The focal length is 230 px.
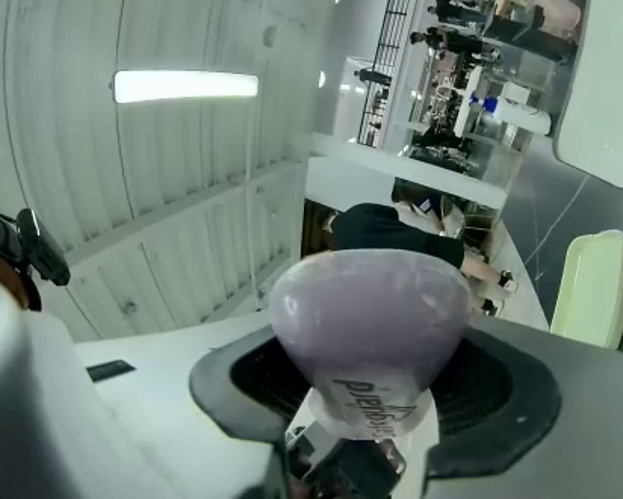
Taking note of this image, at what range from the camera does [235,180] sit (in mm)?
2432

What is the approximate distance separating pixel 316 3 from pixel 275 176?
2.19 meters

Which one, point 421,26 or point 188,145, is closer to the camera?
point 188,145

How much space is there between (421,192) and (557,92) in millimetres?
1980

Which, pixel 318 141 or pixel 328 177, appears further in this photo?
pixel 328 177

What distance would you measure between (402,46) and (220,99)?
622.8cm

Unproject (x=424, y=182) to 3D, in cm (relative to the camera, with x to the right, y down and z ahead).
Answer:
(125.3, -73.3, 227.4)

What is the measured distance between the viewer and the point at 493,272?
1.40 metres

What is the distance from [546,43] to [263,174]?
274.0 cm

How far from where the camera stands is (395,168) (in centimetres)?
239.1

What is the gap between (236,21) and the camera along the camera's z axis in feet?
4.70

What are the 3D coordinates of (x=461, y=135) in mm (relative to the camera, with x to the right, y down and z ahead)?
(1353, -1017, 1606)

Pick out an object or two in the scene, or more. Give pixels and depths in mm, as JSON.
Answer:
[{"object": "purple soap", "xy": [368, 324], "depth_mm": 65}]

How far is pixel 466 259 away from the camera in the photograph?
4.829 feet

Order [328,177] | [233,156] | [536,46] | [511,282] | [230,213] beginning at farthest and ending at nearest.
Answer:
[328,177] > [230,213] > [233,156] > [511,282] > [536,46]

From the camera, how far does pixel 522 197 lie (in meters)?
0.33

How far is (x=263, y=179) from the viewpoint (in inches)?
105.29

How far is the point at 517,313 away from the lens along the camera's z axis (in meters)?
1.21
